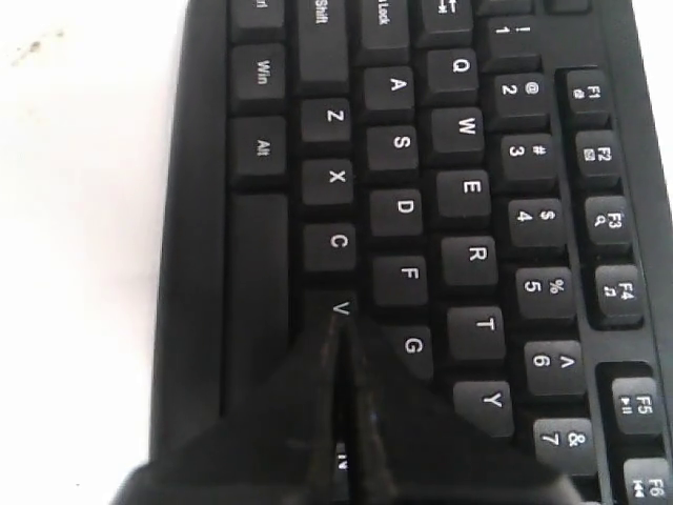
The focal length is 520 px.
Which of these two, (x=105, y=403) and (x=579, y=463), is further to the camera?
(x=105, y=403)

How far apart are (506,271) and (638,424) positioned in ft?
0.159

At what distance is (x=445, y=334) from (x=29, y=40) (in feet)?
0.567

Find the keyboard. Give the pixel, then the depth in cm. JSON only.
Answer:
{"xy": [473, 189], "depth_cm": 14.7}

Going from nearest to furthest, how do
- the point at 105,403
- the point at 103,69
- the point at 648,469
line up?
the point at 648,469 < the point at 105,403 < the point at 103,69

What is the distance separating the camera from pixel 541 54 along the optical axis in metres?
0.158

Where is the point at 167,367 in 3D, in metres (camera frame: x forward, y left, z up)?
(0.145, 0.047, -0.038)

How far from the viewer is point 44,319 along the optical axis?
0.161 metres

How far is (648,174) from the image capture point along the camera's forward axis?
0.149 m

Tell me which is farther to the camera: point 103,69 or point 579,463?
point 103,69

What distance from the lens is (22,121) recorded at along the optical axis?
17.7 centimetres

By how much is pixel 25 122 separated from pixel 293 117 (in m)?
0.094

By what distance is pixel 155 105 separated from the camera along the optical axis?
176mm

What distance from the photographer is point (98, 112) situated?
0.578ft

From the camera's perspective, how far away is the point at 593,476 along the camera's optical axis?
129mm

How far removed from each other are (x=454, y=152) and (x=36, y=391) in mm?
143

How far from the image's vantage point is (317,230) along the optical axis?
146 mm

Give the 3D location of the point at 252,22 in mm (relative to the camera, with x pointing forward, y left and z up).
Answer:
(165, 26, 66)
